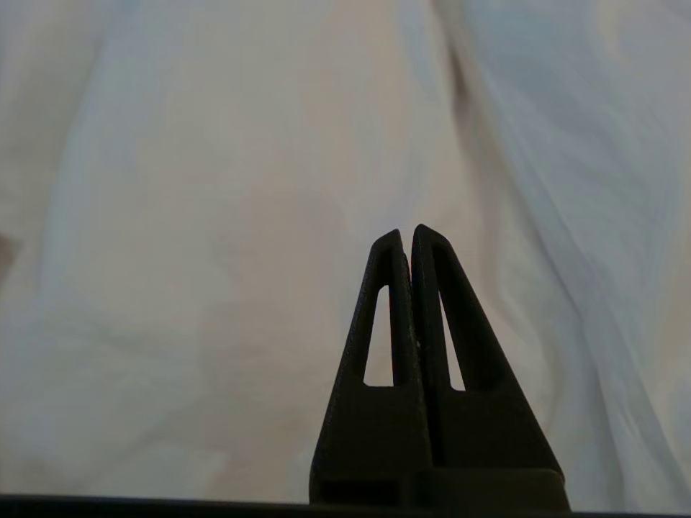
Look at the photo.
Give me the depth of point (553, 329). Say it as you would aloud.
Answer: Twenty-seven centimetres
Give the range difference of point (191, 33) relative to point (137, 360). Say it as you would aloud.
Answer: Six centimetres
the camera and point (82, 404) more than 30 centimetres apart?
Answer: No
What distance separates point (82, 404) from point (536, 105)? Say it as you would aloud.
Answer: Thirty centimetres
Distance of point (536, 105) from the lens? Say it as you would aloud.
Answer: Thirty centimetres
